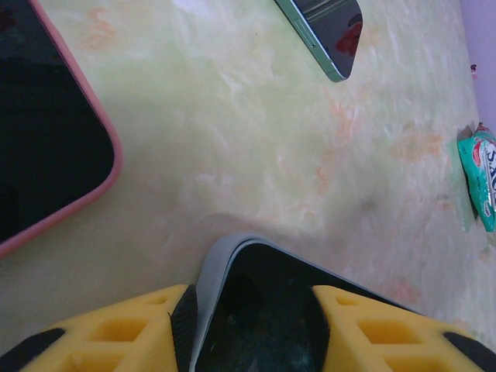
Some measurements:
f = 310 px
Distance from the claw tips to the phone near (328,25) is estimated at 0.155 meters.
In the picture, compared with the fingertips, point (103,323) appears lower.
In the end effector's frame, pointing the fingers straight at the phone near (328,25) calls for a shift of 0.043 meters right and 0.068 meters up.
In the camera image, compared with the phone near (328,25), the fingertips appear lower.
